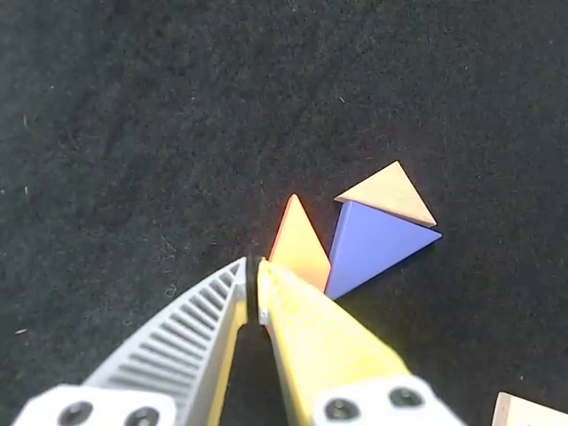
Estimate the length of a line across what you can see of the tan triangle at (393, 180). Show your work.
Physical size ≈ 2.3 cm
Endpoints: (385, 210), (398, 163)
Apparent size = sqrt((398 - 385)^2 + (210 - 163)^2) = 49 px
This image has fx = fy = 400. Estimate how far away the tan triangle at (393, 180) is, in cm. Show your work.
Distance from the camera = focal length * physical size / apparent size = 400 * 2.3 / 49 = 18.8 cm
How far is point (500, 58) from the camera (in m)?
0.221
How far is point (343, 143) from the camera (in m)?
0.190
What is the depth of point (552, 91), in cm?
22.5
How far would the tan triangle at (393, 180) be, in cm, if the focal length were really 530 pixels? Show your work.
Distance from the camera = focal length * physical size / apparent size = 530 * 2.3 / 49 = 24.9 cm
